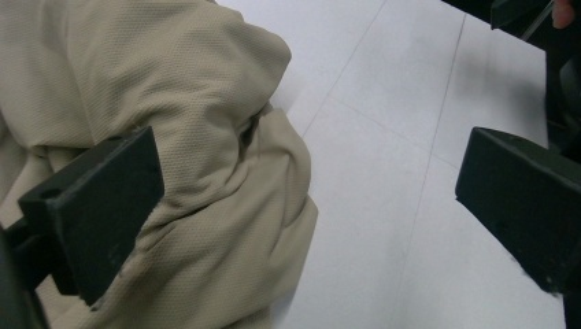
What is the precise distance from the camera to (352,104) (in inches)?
9.37

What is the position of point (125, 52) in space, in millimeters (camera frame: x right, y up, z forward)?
(-69, 46, 123)

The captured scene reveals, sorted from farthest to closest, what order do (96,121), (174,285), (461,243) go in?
(461,243)
(96,121)
(174,285)

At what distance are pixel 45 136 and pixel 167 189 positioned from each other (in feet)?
0.231

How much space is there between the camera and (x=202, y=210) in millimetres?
119

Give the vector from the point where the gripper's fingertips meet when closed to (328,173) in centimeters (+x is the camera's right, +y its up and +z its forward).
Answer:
(2.0, -1.0, 9.1)

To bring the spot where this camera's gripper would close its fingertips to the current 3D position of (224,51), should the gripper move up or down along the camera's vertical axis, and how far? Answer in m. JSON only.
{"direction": "up", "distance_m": 0.046}

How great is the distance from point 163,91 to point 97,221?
72mm

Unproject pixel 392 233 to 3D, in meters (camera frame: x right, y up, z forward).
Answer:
(0.065, -0.044, 0.188)

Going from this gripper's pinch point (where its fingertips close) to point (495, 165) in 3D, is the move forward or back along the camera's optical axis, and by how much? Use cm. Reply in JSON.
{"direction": "back", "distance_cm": 3.2}

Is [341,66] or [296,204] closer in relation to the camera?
[296,204]

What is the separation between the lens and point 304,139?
208 mm

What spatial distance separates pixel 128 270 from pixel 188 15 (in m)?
0.107

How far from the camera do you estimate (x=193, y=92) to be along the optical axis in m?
0.120

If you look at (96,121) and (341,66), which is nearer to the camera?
(96,121)

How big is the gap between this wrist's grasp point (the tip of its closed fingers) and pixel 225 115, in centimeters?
4.6

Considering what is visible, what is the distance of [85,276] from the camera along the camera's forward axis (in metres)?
0.058

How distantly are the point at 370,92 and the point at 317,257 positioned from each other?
149 mm

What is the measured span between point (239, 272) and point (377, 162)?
13.4cm

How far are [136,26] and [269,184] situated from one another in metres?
0.088

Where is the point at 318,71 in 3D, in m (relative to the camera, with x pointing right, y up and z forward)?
(0.023, 0.077, 0.247)

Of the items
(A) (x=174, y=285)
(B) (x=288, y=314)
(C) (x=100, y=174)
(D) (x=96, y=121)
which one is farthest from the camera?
(B) (x=288, y=314)

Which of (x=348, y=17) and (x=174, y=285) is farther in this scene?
(x=348, y=17)

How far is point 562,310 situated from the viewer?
19.1 centimetres

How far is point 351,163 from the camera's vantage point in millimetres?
208

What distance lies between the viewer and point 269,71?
0.545ft

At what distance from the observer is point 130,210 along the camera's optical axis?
0.071 meters
